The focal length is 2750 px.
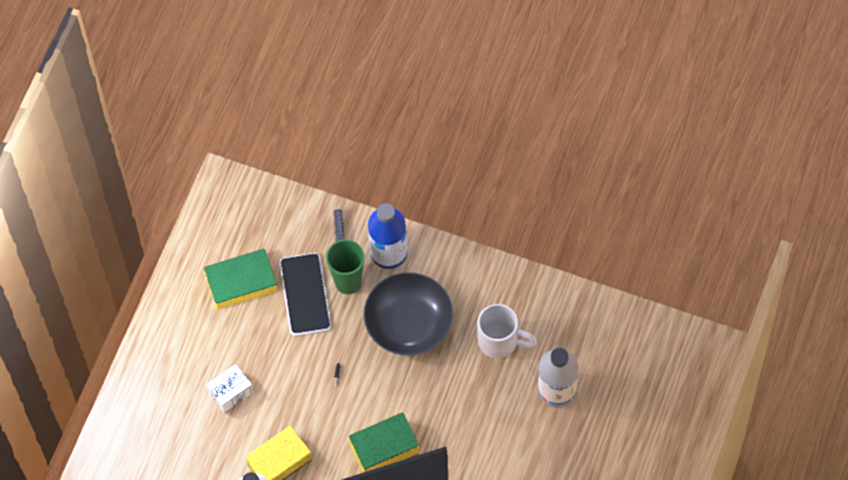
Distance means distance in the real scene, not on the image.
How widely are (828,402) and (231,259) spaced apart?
1278 mm

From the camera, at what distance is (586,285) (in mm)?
4760

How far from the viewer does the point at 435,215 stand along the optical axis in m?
5.494

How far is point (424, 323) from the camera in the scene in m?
4.733

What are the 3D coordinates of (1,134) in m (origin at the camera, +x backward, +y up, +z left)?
(-5.587, 0.215, 0.860)

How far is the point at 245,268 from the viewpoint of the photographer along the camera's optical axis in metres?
4.753

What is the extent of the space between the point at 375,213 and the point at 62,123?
1.822 ft

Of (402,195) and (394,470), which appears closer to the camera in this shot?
(394,470)

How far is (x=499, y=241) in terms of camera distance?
5468 millimetres

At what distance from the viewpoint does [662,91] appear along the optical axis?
18.361 feet

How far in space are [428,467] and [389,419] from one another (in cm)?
46.5

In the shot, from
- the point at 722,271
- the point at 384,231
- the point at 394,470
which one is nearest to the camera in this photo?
the point at 394,470

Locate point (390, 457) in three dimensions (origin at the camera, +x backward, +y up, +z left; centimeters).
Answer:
(-459.8, -36.4, 5.6)

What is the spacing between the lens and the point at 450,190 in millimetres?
5515

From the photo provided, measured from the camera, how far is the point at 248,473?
4477 mm

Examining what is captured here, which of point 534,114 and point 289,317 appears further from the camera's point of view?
point 534,114

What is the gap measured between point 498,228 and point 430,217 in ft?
0.453
